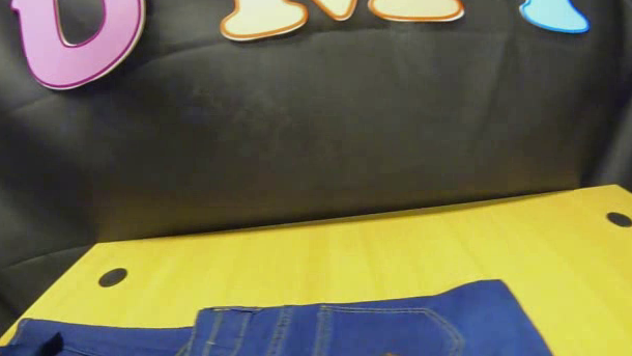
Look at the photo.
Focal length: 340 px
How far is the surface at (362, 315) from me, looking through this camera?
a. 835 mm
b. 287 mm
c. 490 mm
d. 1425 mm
b.

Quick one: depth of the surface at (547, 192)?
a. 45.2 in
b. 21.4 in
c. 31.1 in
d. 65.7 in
b.

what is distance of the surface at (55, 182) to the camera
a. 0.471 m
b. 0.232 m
a.

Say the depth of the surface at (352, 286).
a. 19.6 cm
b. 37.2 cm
b.

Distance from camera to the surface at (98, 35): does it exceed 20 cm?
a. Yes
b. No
a.

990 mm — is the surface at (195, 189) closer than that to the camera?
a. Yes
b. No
a.

